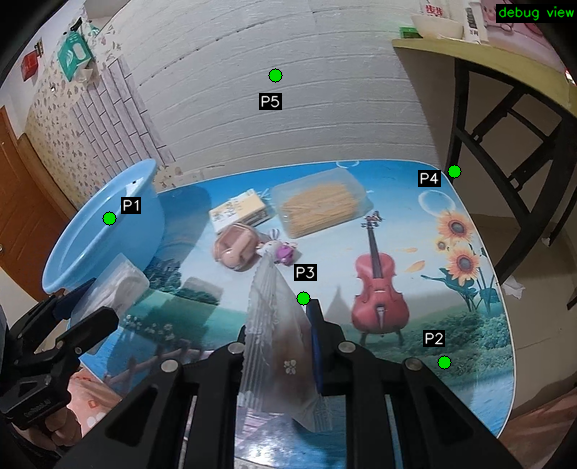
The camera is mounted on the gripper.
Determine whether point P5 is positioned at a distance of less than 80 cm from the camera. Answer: Yes
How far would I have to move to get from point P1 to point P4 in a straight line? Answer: Roughly 88.9 cm
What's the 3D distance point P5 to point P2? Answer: Roughly 73.8 cm
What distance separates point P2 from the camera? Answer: Roughly 11.3 cm
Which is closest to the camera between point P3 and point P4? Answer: Point P3
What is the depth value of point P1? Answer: Roughly 30.9 cm
